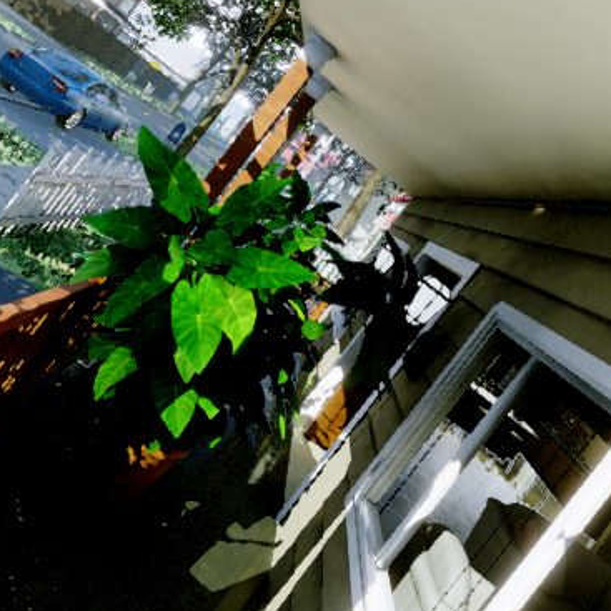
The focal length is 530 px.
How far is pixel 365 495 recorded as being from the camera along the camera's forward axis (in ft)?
9.94

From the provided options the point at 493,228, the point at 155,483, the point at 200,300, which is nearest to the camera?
the point at 200,300

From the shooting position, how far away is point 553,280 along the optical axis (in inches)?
98.0

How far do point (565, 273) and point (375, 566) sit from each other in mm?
1559

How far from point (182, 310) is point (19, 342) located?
779 mm

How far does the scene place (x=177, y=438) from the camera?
262 cm

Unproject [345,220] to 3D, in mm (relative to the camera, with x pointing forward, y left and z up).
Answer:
(37250, -2958, 6213)

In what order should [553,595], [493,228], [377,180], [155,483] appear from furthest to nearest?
[377,180] → [553,595] → [493,228] → [155,483]

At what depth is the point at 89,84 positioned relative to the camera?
12.2 meters

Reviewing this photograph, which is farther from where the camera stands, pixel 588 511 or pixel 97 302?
pixel 97 302

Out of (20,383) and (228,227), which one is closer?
(228,227)

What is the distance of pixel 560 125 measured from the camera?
2.02 meters

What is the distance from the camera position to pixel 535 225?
3.09 m

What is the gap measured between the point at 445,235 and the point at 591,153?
2.78 m

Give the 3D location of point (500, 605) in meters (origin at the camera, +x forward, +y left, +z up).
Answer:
(1.71, -0.59, -0.88)

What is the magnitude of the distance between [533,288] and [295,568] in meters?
1.99

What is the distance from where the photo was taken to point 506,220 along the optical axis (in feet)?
11.8

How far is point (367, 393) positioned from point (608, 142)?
3.85 m

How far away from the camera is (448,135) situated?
3.36 metres

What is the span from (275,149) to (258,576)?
324 cm

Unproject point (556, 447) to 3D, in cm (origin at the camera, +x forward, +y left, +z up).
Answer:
(1181, -555, -301)

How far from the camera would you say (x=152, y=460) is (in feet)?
9.86

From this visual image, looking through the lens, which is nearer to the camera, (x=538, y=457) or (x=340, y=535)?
(x=340, y=535)
